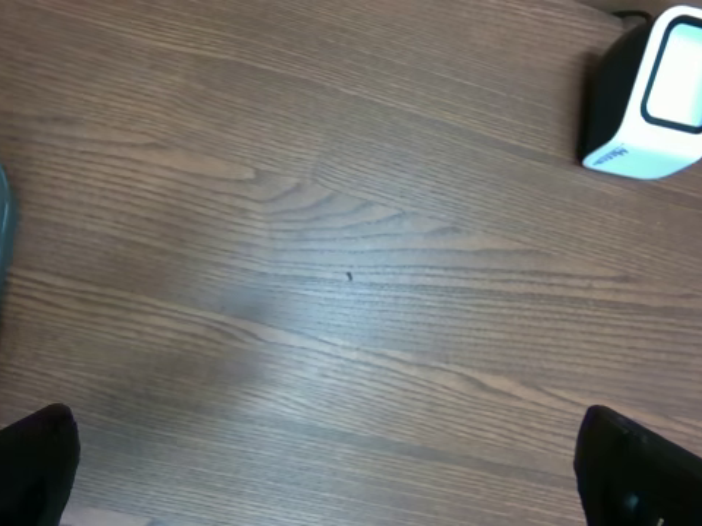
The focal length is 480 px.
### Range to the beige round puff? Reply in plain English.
There isn't a beige round puff in this view.

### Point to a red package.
There isn't a red package in this view.

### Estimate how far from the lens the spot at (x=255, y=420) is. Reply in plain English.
37.0 cm.

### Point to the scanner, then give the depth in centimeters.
(x=666, y=92), 40.3 cm

